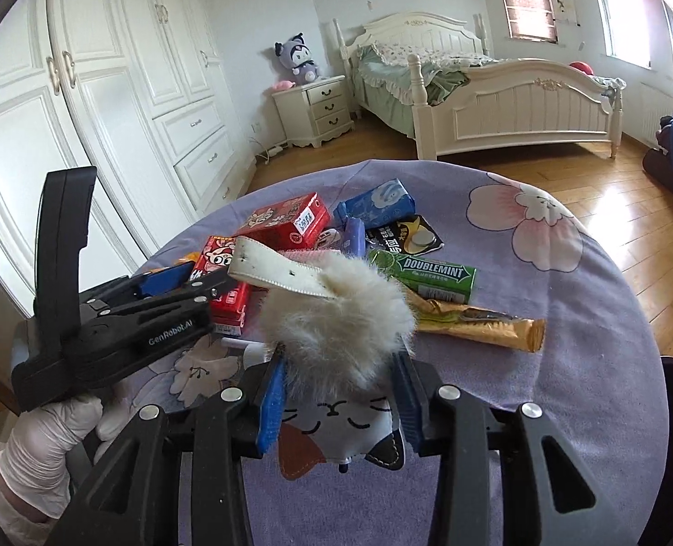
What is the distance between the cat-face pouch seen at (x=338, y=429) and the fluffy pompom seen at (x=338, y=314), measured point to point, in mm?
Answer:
Roughly 47 millimeters.
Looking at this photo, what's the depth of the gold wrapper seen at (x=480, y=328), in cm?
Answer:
The depth is 15.2 centimeters.
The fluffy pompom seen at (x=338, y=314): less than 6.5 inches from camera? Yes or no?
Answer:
Yes
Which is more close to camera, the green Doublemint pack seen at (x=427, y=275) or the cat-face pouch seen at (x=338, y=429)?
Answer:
The cat-face pouch is in front.
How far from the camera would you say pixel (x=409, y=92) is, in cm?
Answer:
113.9 centimeters or so.
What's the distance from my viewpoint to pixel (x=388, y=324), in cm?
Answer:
About 10.0 centimeters.
